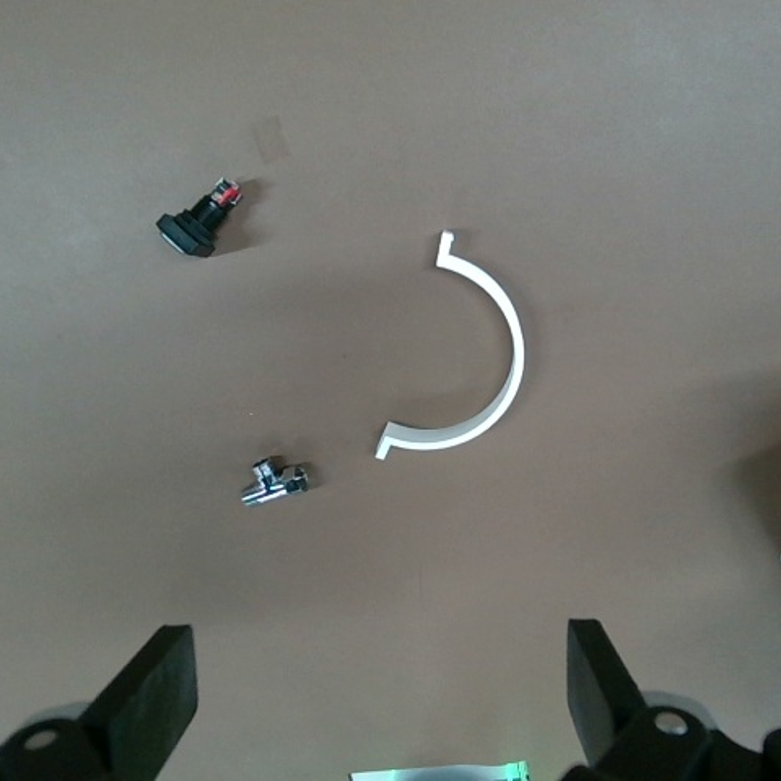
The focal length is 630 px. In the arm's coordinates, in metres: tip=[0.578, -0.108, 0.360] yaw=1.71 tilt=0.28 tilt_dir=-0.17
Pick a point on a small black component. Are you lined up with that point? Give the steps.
Small black component: at (189, 231)
Where the gripper would land: (449, 317)
Gap right in the picture ≈ -0.190 m
Gap up in the picture ≈ 0.074 m
Picture right, in the arm's axes = (cos(yaw), sin(yaw)) = (cos(1.71), sin(1.71)) = (-0.139, 0.990)
Picture up, in the arm's axes = (-sin(yaw), cos(yaw)) = (-0.990, -0.139)
Move = gap right × picture right + gap up × picture up = -0.190 × (-0.139, 0.990) + 0.074 × (-0.990, -0.139) = (-0.047, -0.198) m
Target = tip + move = (0.578, -0.108) + (-0.047, -0.198) = (0.531, -0.306) m
Length of the move = √((-0.047)² + (-0.198)²) = 0.204 m
Lined up (within 0.02 m)? 0.204 ≥ 0.02, so no
